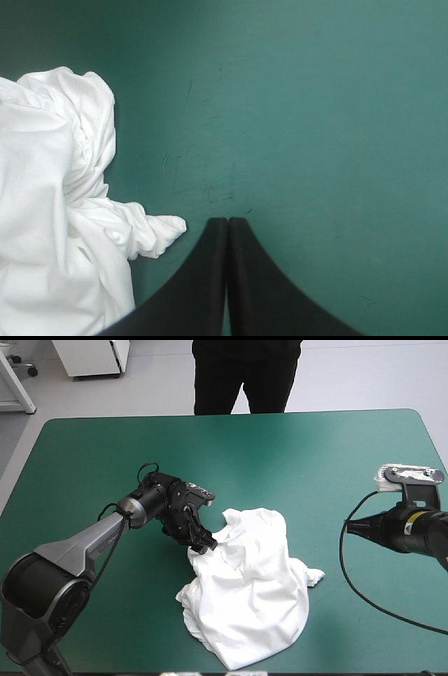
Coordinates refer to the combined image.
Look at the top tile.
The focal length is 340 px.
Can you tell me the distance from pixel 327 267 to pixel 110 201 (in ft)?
0.73

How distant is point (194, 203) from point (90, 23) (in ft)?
0.79

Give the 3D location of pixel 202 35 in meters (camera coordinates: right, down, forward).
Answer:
(-0.023, -0.130, 0.390)

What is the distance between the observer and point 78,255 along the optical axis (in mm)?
342

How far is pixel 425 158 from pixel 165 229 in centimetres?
26.4

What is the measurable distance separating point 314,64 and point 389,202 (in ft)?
0.53

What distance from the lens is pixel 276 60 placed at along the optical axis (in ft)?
1.24

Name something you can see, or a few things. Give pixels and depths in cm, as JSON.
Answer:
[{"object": "T-shirt", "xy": [49, 211], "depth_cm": 30.7}]

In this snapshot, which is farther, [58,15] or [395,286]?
[58,15]

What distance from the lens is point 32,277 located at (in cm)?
33.9

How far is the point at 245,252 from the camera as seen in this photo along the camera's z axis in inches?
3.67

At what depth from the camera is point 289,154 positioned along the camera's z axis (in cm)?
35.5

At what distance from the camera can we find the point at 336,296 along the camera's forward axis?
1.062 ft

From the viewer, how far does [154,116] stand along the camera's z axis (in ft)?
1.23

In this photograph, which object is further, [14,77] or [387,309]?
[14,77]

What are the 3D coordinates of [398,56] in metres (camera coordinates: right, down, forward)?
(0.185, -0.101, 0.368)

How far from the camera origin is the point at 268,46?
0.38 meters
